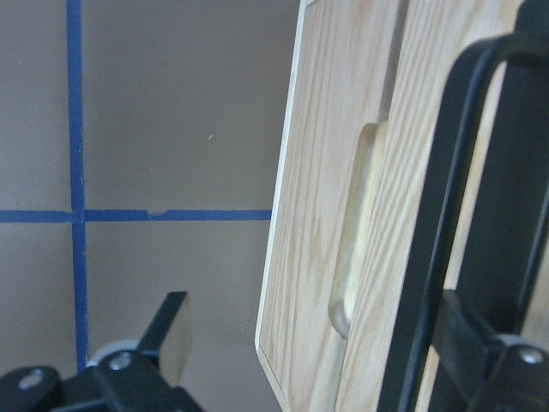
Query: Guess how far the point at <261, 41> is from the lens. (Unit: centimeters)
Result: 33.6cm
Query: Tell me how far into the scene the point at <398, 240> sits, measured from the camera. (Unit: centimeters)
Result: 20.7cm
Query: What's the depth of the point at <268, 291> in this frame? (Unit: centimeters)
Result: 37.2cm
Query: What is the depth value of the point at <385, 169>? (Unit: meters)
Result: 0.218m
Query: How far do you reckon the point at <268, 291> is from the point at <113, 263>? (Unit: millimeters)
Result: 138mm
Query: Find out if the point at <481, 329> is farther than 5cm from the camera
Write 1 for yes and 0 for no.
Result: 1
